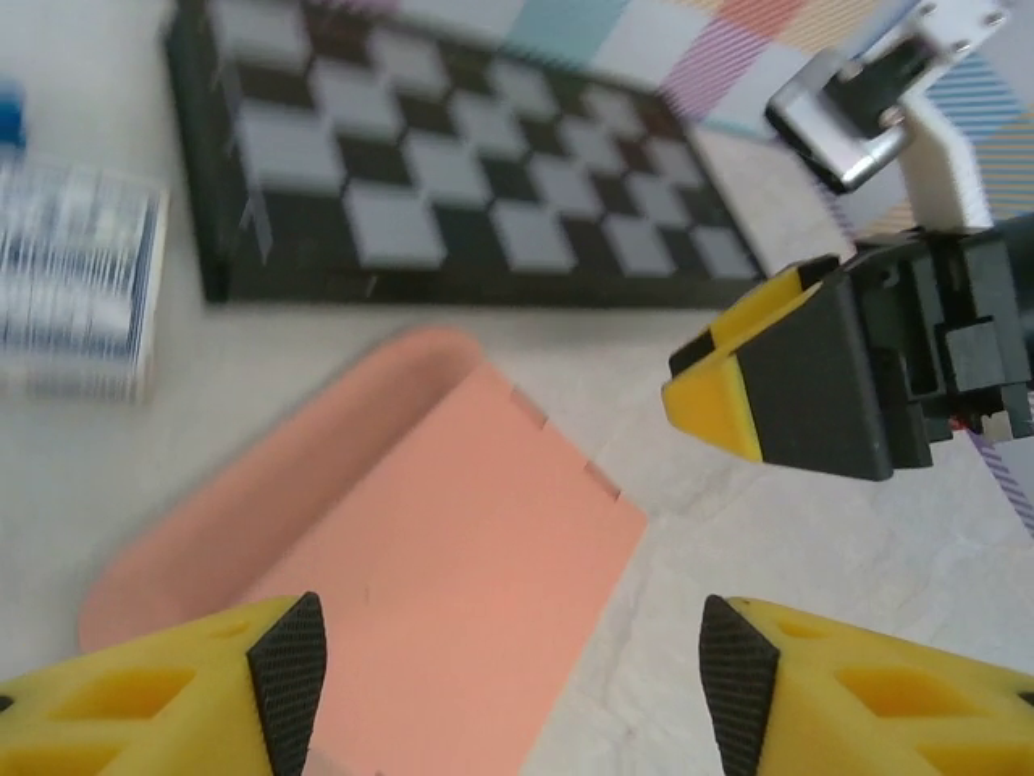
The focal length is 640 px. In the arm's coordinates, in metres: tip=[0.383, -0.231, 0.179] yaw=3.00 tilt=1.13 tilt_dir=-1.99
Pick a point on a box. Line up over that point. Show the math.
Box: at (424, 532)
Where the gripper would land: (272, 740)
Offset right in the picture ≈ 0.030 m
Offset up in the picture ≈ 0.061 m
Picture right, in the arm's axes = (cos(yaw), sin(yaw)) = (cos(3.00), sin(3.00)) = (-0.990, 0.141)
Picture up, in the arm's axes = (-sin(yaw), cos(yaw)) = (-0.141, -0.990)
Move = offset right × picture right + offset up × picture up = 0.030 × (-0.990, 0.141) + 0.061 × (-0.141, -0.990) = (-0.038, -0.056) m
Goal = tip + move = (0.383, -0.231) + (-0.038, -0.056) = (0.345, -0.287) m
Length of the move = √((-0.038)² + (-0.056)²) = 0.068 m
Already lined up (within 0.02 m)? 0.068 ≥ 0.02, so no
